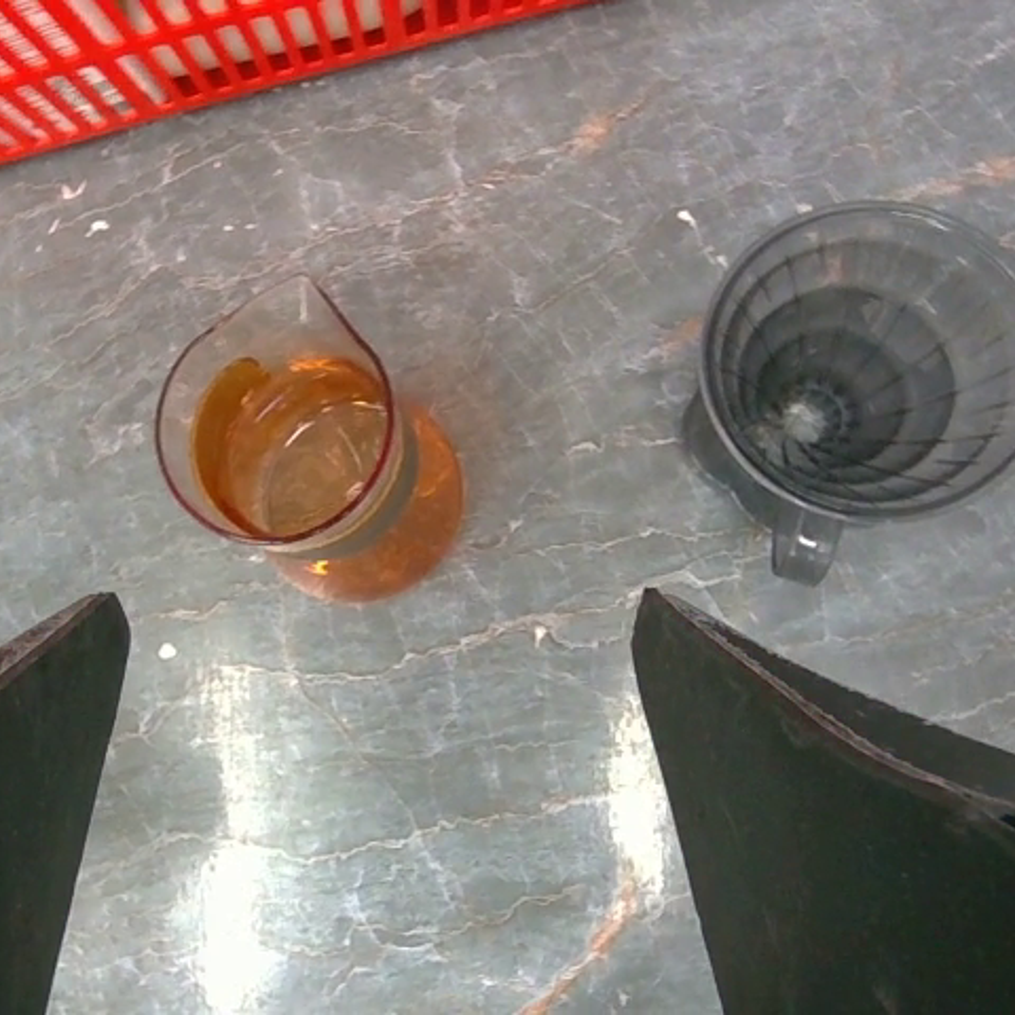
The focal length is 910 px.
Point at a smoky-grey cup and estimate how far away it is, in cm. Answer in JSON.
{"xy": [872, 360], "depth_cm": 33.3}
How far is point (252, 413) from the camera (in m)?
0.331
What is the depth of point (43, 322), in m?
0.427
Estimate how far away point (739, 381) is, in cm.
31.8
